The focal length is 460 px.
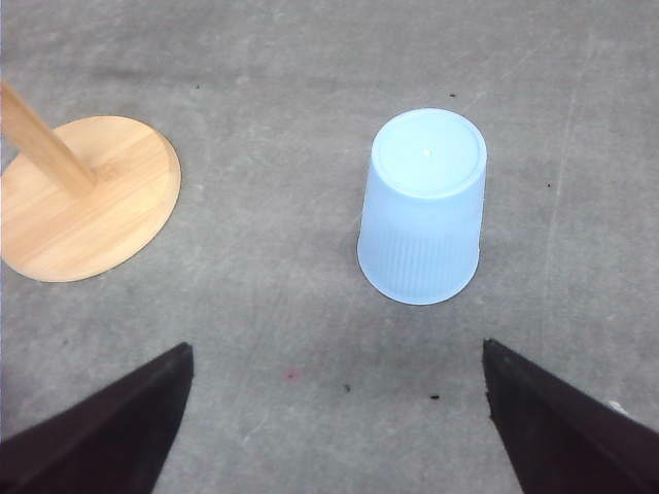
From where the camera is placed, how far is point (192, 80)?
0.43 m

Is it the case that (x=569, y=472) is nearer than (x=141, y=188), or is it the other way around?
(x=569, y=472)

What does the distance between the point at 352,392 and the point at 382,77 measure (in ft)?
0.88

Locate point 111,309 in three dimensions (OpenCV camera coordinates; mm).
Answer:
(-158, 44, 327)

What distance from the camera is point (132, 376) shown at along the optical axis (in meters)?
0.10

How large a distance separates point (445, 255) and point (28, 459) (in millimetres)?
222

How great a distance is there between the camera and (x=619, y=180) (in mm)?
339

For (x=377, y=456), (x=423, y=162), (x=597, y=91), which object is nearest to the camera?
(x=423, y=162)

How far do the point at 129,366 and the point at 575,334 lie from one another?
0.28 m

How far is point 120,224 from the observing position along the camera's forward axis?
1.139ft

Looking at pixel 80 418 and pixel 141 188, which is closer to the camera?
pixel 80 418

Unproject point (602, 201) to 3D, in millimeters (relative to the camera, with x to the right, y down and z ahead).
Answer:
(187, -32, 332)

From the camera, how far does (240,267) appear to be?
0.33 m

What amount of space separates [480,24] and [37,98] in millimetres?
415

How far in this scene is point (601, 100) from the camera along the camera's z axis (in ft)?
1.23

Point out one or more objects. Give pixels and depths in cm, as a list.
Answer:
- upside-down cup [422,206]: 22.5 cm
- tree [88,197]: 35.9 cm

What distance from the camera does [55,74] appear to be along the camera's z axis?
448 millimetres

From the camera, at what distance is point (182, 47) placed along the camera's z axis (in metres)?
0.45
